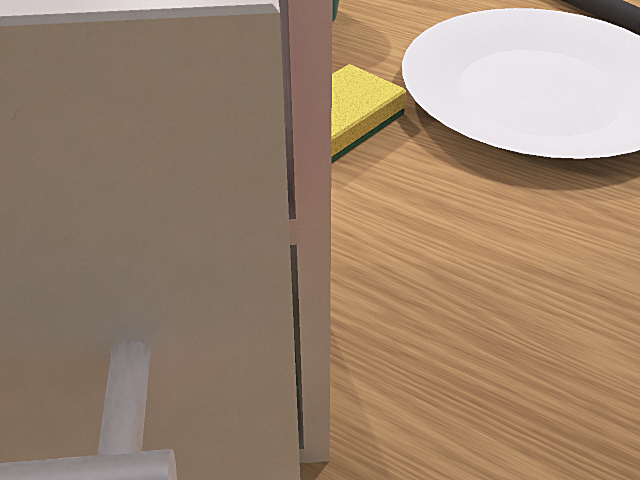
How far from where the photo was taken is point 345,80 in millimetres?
674

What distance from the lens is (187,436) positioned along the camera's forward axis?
0.593 ft

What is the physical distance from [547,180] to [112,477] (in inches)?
20.99

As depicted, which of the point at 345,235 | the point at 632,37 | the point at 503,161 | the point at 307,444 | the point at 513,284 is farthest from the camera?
the point at 632,37

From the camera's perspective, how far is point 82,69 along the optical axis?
11.4cm

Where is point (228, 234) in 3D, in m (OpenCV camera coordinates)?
(-0.017, -0.001, 0.139)

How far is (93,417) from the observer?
172 mm

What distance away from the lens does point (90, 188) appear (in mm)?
129

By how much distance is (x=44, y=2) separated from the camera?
0.111 metres

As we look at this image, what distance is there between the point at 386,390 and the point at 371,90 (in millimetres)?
296

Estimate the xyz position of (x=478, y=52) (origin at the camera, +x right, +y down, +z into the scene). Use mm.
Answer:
(155, -183, 748)

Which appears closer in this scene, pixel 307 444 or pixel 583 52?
pixel 307 444

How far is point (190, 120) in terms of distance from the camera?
122 mm

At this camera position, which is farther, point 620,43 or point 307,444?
point 620,43

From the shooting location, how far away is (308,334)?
0.353 metres

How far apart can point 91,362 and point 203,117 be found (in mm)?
66

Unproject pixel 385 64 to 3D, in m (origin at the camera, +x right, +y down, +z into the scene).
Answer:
(0.064, -0.170, 0.744)

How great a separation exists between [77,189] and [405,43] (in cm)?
68.4

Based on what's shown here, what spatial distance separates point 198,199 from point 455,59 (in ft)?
2.106

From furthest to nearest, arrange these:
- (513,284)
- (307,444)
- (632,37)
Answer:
(632,37), (513,284), (307,444)

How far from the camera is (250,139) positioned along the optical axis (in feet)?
0.410

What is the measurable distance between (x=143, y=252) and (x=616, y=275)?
0.461m
